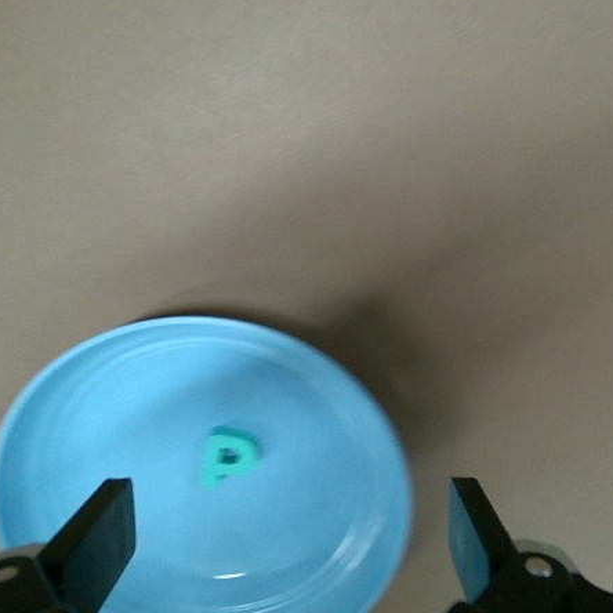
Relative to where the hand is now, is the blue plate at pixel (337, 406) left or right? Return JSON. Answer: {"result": "right"}
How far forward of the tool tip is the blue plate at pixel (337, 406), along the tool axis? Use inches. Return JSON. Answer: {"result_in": 3.6}
